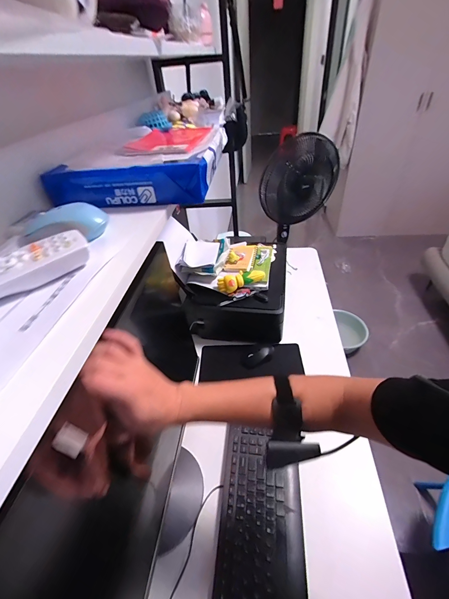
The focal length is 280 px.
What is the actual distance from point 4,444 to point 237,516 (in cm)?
50.9

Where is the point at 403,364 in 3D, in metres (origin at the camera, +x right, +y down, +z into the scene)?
(1.026, 0.374, 1.597)

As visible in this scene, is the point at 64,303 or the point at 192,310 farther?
the point at 192,310

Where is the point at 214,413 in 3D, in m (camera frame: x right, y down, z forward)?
(-0.012, 0.142, 0.346)

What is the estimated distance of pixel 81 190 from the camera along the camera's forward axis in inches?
14.45

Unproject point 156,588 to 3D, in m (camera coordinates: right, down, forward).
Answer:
(-0.112, 0.478, 0.461)

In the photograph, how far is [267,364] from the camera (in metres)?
0.80

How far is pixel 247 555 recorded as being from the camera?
0.48 m

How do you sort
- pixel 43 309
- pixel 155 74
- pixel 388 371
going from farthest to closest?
pixel 388 371 > pixel 155 74 > pixel 43 309

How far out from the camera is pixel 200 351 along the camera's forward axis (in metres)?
0.85

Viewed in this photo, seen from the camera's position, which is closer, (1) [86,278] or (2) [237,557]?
(1) [86,278]

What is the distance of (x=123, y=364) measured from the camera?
0.31 meters

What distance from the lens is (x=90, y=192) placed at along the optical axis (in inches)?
14.50

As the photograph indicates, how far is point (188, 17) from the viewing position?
75.0 centimetres

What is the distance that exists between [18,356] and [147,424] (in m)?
0.17

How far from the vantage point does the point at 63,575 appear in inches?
16.96

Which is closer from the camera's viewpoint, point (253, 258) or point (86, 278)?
point (86, 278)

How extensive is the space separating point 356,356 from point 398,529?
767 mm

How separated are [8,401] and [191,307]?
0.65 meters

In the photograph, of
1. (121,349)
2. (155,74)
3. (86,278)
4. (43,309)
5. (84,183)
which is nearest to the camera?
(43,309)

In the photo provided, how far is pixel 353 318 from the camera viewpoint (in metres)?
1.81

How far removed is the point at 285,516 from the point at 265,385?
13.17 inches

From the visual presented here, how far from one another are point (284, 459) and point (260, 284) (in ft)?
1.72
